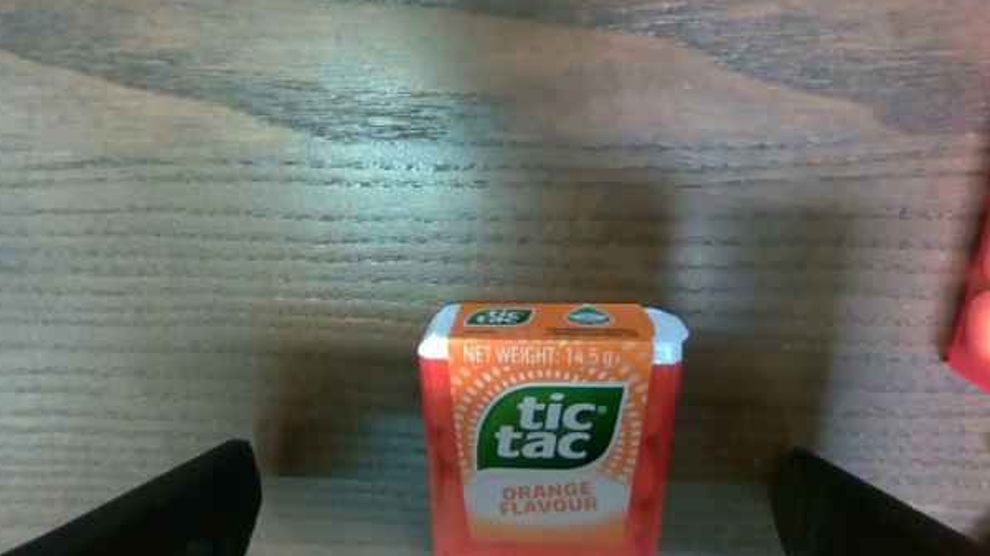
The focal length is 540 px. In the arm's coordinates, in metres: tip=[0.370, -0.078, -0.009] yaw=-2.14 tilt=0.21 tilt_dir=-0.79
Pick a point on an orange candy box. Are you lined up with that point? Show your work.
Orange candy box: pixel (556, 438)
Spot straight below the gripper: (506, 479)
Offset right in the image ≈ 0.007 m
Offset up in the image ≈ 0.017 m
Image right, in the arm's axes = (cos(yaw), sin(yaw)) = (cos(-2.14), sin(-2.14)) = (-0.539, -0.842)
Image up, in the arm's axes = (-sin(yaw), cos(yaw)) = (0.842, -0.539)
Move = offset right · image right + offset up · image up = 0.007 · (-0.539, -0.842) + 0.017 · (0.842, -0.539) = (0.011, -0.015) m
Target = tip + move = (0.370, -0.078) + (0.011, -0.015) = (0.381, -0.093) m
Distance to move = √(0.011² + (-0.015)²) = 0.019 m
Lined up (within 0.02 m)? 0.019 < 0.02, so yes
